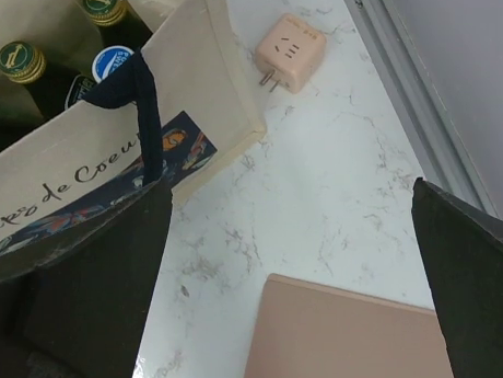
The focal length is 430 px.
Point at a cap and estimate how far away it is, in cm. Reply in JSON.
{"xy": [21, 61], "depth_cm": 29.5}
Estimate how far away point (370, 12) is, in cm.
54.9
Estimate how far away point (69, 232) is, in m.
0.098
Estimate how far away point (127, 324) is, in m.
0.110
